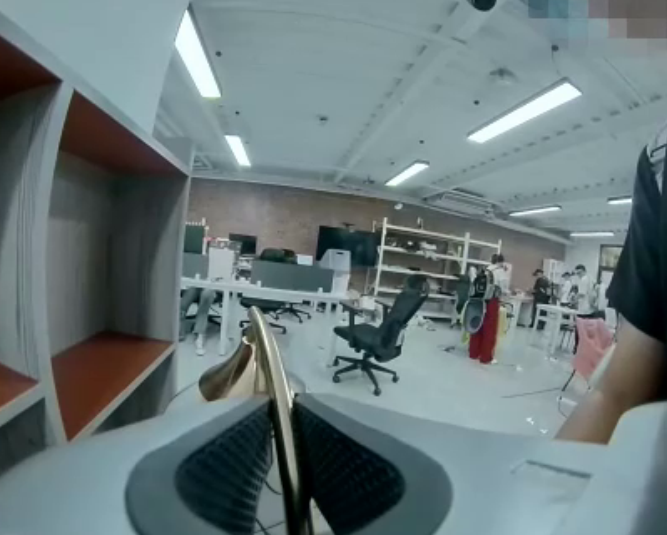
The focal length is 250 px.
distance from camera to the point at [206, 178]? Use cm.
437.1 centimeters
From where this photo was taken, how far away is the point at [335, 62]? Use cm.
198.7 centimeters
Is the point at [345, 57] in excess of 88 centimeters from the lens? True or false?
true
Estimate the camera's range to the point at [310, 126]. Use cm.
327.6 centimeters
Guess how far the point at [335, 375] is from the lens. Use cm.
242.4 centimeters
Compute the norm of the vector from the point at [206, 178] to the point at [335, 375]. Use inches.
167.3 inches
